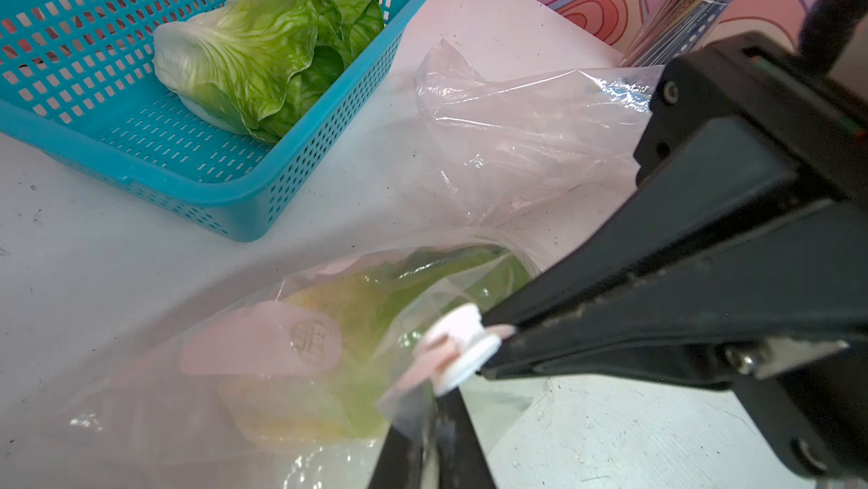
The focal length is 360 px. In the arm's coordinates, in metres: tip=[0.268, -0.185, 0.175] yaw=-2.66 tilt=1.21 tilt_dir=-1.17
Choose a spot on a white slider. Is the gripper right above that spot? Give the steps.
White slider: pixel (460, 347)
Where the gripper would land: (428, 398)
Offset right in the image ≈ 0.002 m
Offset up in the image ≈ 0.004 m
Image right, in the arm's axes = (cos(yaw), sin(yaw)) = (cos(-2.66), sin(-2.66)) = (-0.886, -0.463)
Image up, in the arm's axes = (-sin(yaw), cos(yaw)) = (0.463, -0.886)
Move = offset right × image right + offset up × image up = 0.002 × (-0.886, -0.463) + 0.004 × (0.463, -0.886) = (0.000, -0.004) m
Goal = tip + move = (0.268, -0.185) + (0.000, -0.004) = (0.268, -0.189) m
Distance to move = √(0.000² + (-0.004)²) = 0.004 m
Lined up (within 0.02 m)? 0.004 < 0.02, so yes
